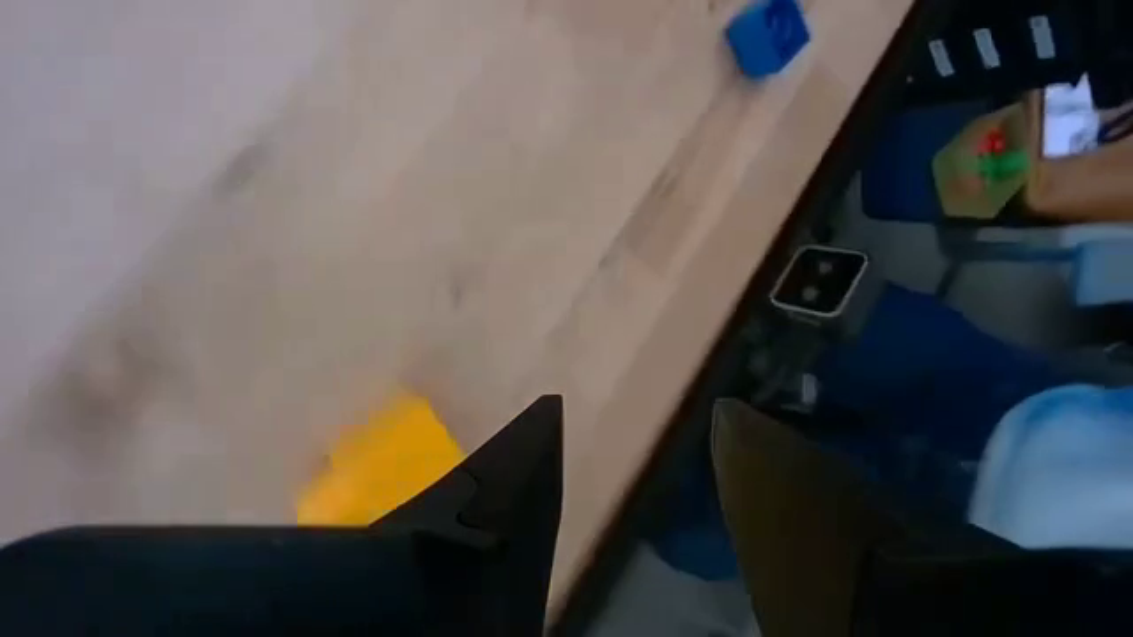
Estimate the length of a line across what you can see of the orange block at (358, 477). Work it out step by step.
Physical span: about 6.6 cm
Endpoints: (298, 517), (442, 423)
Span in the image = sqrt((442 - 298)^2 + (517 - 423)^2) = 172 px
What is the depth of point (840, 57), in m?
0.352
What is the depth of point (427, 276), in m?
0.233
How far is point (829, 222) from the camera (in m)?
0.363
